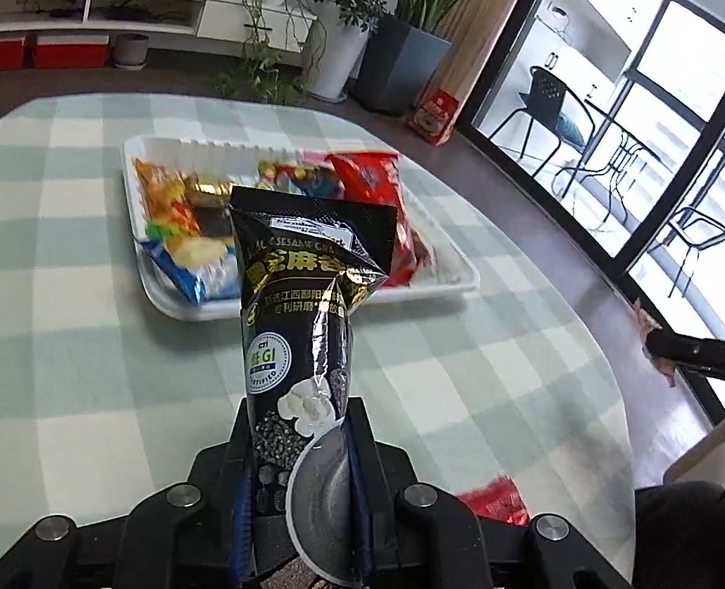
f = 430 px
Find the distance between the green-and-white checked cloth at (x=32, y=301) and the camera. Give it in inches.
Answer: Somewhere near 7.5 inches.
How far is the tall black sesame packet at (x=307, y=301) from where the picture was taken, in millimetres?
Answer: It's 105 millimetres away.
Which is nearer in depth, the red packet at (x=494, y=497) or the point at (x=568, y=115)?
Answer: That would be the red packet at (x=494, y=497).
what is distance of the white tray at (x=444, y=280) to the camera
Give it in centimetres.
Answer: Its depth is about 36.2 centimetres.
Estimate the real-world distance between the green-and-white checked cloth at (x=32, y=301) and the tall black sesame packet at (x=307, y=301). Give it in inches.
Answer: roughly 7.5 inches
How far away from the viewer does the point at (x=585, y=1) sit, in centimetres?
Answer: Approximately 239.7 centimetres.
